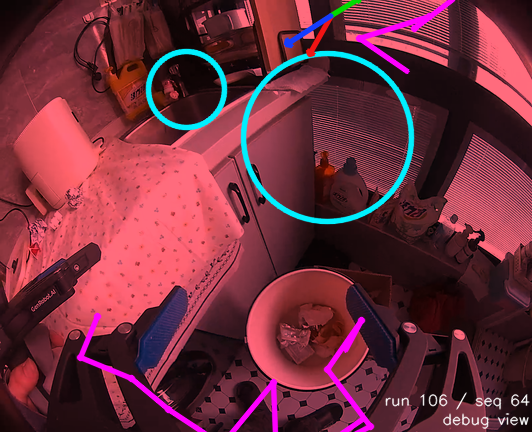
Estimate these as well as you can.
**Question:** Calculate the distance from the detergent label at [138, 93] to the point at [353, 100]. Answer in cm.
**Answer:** 73.8 centimeters

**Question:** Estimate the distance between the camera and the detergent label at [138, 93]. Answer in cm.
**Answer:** 49.3 centimeters

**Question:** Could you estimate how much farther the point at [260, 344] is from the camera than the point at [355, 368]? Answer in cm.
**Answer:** 10.5 centimeters

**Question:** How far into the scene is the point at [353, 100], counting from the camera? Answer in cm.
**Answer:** 54.2 centimeters

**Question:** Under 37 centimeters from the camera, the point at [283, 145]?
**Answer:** no

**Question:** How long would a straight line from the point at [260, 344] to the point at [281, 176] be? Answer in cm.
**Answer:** 41.5 centimeters

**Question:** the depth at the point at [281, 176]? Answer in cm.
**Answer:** 53.8 centimeters

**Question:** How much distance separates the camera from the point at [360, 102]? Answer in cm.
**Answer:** 53.1 centimeters

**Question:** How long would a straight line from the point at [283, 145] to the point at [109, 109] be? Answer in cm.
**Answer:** 65.1 centimeters

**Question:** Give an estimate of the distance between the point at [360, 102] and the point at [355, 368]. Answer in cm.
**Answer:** 72.8 centimeters

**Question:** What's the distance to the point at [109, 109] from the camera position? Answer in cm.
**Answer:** 48.2 centimeters

